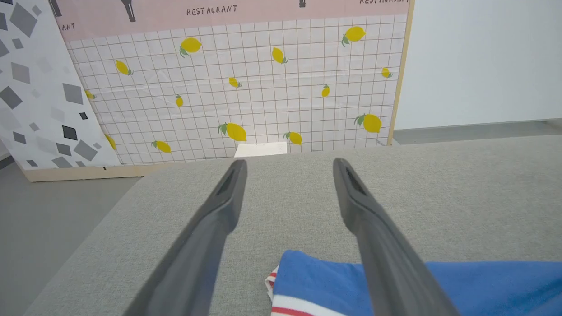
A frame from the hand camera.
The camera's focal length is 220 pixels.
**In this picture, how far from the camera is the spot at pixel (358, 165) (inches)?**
14.9 in.

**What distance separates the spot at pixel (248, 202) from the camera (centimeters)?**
32.0 cm.

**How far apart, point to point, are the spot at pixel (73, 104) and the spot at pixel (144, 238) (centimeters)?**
86.6 cm.

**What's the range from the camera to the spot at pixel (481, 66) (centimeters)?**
91.1 cm.

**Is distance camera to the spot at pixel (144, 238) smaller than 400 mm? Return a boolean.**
True

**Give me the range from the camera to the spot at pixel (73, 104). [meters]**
0.810 m.

